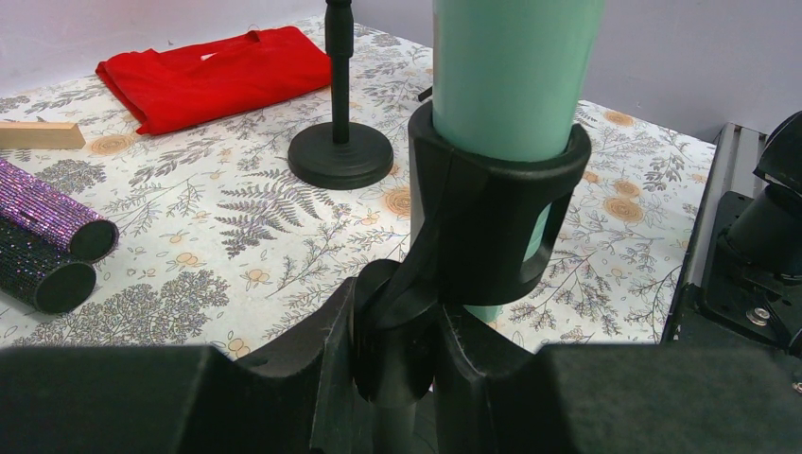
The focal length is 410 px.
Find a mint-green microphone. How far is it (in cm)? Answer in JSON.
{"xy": [514, 44], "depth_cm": 7.5}
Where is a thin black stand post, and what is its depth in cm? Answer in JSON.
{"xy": [340, 151], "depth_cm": 41.1}
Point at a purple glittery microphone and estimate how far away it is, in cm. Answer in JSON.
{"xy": [34, 205], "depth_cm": 29.9}
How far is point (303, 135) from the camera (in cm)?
43.1
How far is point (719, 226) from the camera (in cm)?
38.7
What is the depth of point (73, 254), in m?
0.287
